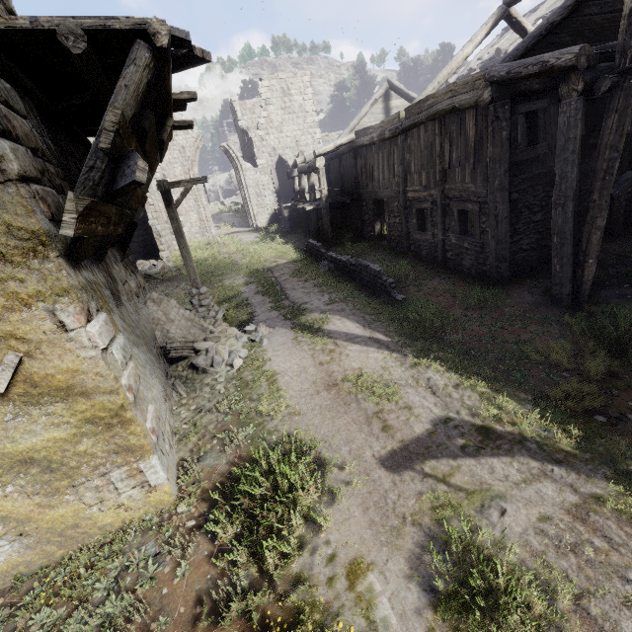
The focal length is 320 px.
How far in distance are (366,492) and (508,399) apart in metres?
3.02

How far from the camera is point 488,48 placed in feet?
84.4

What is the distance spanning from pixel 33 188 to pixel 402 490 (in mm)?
5882

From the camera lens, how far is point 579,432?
15.6ft

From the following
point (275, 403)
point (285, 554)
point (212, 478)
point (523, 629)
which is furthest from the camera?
point (275, 403)

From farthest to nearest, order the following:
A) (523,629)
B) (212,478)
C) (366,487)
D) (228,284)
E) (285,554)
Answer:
(228,284) > (212,478) > (366,487) > (285,554) > (523,629)

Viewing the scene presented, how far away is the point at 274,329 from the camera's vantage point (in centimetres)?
959

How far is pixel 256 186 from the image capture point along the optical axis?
26.9m

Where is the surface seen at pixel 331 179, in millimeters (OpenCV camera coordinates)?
(1044, -9333, 21562)

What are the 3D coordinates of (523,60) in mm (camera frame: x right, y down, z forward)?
(5031, -6179, 7648)

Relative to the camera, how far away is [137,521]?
4.71m

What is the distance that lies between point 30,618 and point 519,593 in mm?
5606

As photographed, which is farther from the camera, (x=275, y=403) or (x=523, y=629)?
(x=275, y=403)

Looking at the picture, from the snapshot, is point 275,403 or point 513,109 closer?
point 275,403

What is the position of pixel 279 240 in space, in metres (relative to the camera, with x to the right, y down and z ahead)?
(-2.26, -4.74, 19.83)

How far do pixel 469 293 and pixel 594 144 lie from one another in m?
6.47

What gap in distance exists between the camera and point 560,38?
8.80 m

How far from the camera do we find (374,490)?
440 centimetres

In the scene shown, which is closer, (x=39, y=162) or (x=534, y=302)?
(x=39, y=162)

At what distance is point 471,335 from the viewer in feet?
25.5

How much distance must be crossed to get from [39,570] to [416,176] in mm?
14578

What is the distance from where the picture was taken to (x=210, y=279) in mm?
16062

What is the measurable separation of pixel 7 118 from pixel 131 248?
24137 mm
